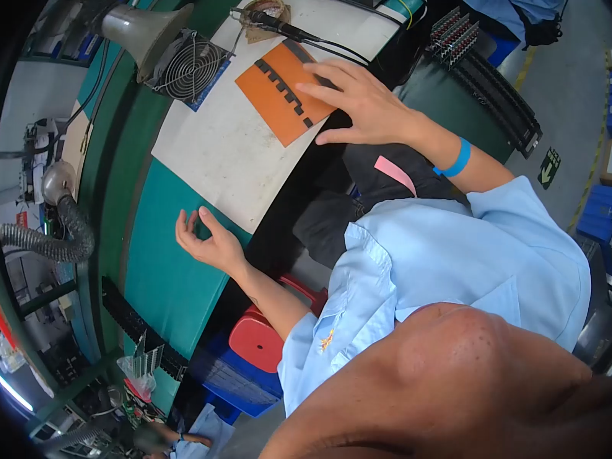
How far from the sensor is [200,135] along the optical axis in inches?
15.47

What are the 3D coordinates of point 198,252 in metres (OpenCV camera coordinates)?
(-0.182, 0.039, 0.368)

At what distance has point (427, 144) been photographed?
0.278 metres

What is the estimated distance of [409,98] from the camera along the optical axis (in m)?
0.526

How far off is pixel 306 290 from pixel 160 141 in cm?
92.1

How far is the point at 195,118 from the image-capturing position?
0.389 m

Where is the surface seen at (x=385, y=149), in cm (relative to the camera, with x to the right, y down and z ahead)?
(17.9, -18.2, 49.3)

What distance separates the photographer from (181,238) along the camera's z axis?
36.4 cm

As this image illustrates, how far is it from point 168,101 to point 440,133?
52.4 centimetres

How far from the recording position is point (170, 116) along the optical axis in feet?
1.310

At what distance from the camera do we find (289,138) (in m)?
0.359

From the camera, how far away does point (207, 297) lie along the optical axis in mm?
479

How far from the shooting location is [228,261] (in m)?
0.384

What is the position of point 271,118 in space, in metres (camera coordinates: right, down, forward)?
(-0.059, -0.183, 0.357)
